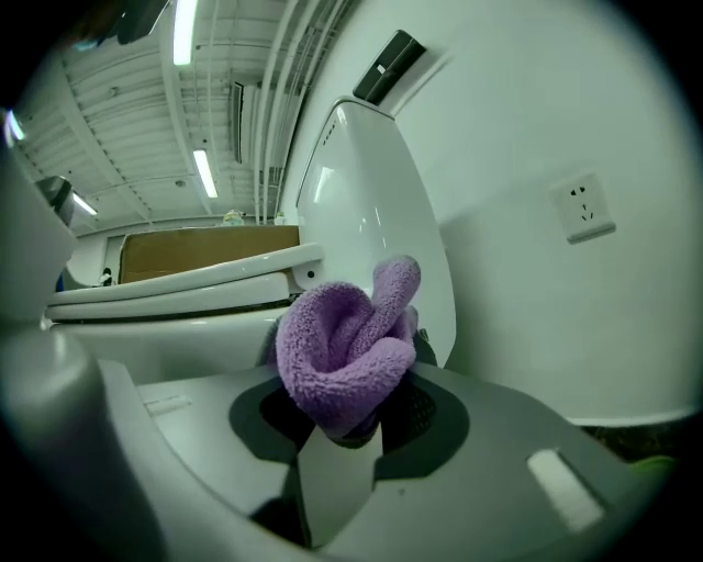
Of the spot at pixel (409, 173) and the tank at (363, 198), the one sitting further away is the spot at pixel (409, 173).
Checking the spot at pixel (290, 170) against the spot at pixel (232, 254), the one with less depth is the spot at pixel (232, 254).
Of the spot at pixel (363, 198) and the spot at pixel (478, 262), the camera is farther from the spot at pixel (478, 262).
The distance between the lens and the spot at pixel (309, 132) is 1.23 m.
